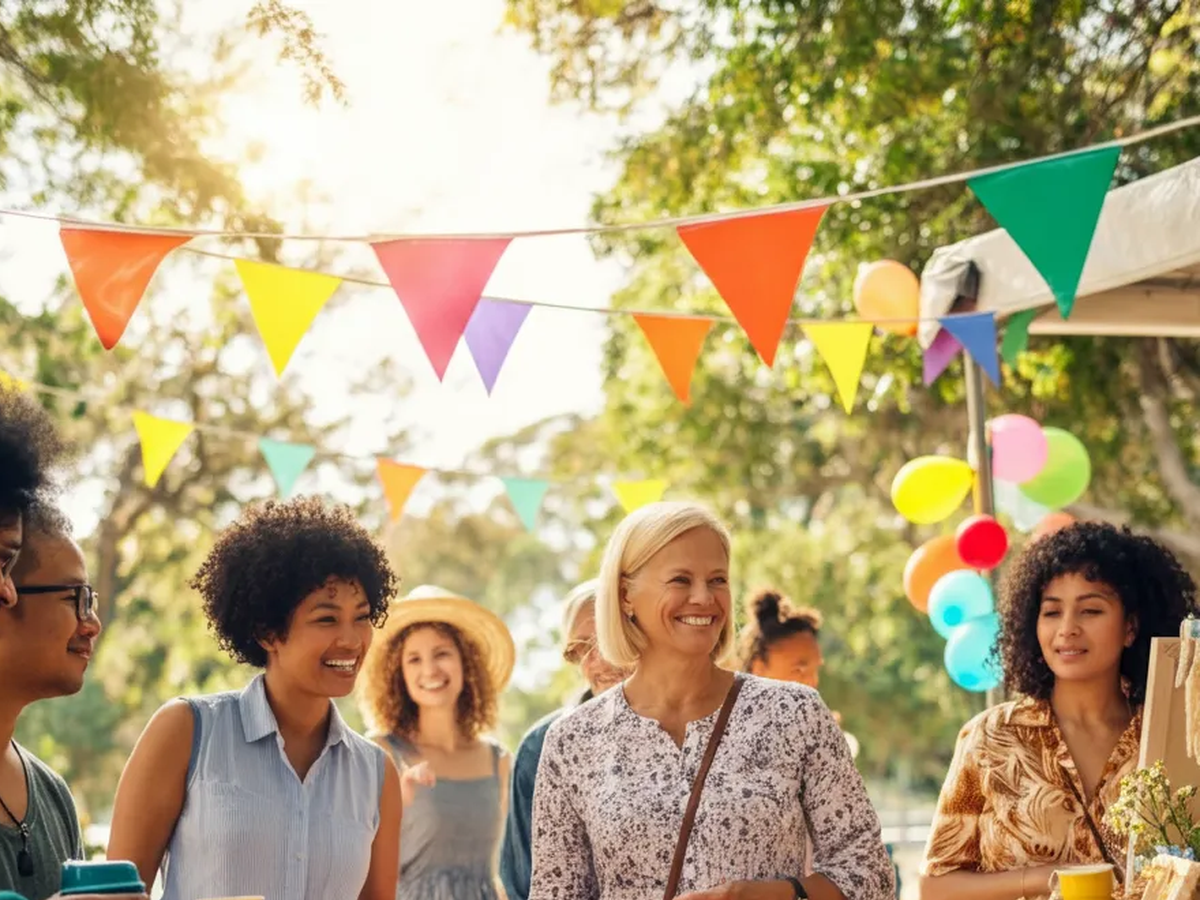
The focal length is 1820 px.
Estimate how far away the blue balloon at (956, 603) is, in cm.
689.1
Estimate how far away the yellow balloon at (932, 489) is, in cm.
718.0
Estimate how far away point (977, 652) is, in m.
6.727
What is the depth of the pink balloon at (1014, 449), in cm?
763.3
